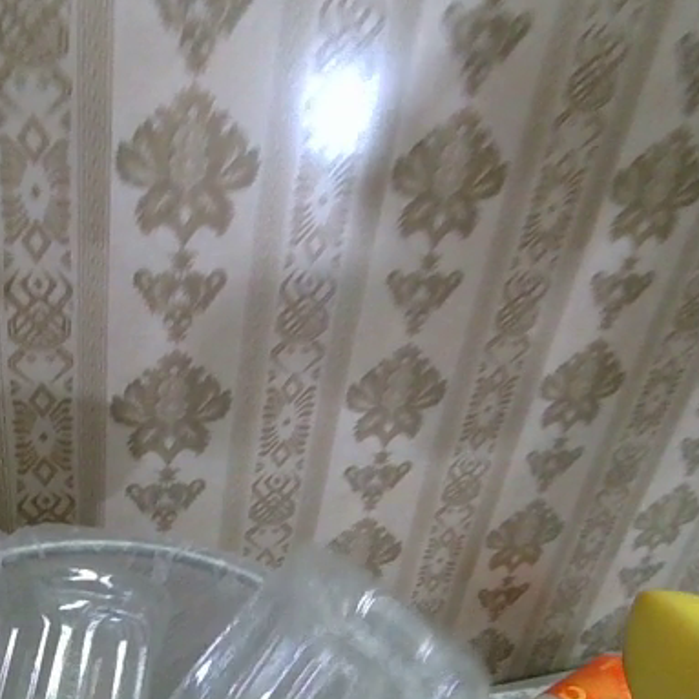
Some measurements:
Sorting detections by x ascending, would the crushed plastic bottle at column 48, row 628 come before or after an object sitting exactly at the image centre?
before
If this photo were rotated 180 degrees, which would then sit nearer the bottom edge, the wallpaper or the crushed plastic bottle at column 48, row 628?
the wallpaper
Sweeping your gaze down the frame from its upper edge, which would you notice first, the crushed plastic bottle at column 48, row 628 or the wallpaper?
the wallpaper
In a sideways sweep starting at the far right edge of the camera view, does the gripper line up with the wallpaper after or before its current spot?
before
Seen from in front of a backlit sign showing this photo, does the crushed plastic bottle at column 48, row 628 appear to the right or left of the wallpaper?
left
